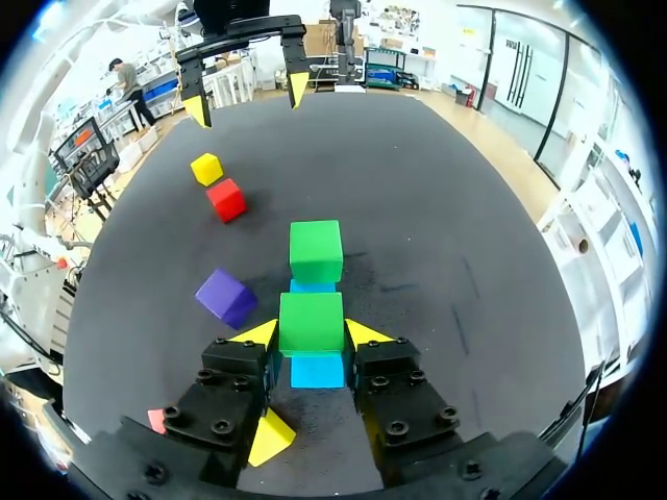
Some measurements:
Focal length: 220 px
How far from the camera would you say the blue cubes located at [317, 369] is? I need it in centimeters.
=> I'd estimate 11.1 centimeters.
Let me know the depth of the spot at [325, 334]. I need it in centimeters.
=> It's roughly 9.1 centimeters from the lens.
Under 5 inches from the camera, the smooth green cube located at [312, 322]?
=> Yes.
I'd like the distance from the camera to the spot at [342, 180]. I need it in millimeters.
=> About 252 millimeters from the camera.
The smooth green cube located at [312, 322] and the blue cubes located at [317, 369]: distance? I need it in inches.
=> Close to 1.6 inches.
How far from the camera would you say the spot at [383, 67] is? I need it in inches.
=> Looks like 111.9 inches.
